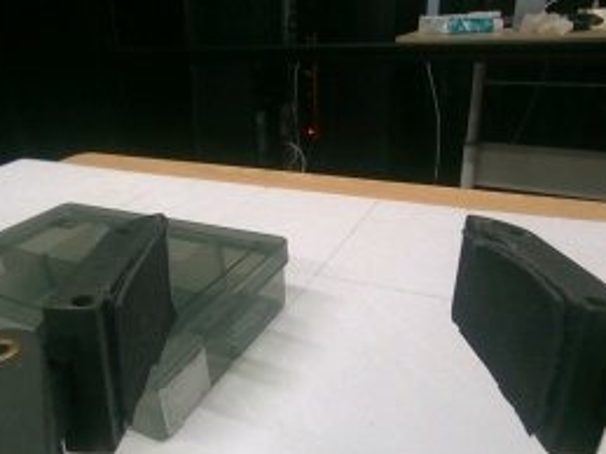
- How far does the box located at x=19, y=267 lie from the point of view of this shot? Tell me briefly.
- From where the picture was taken, the box located at x=19, y=267 is about 328 millimeters away.
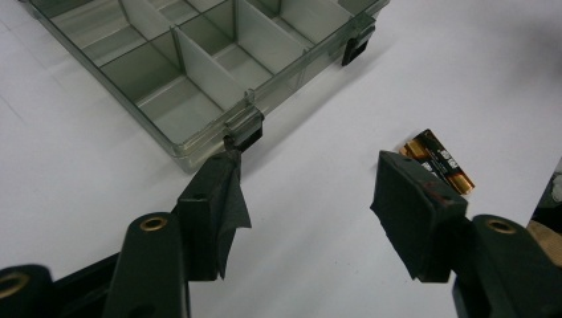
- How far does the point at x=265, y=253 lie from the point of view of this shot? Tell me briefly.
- From where the picture was taken, the point at x=265, y=253 is about 162 millimeters away.
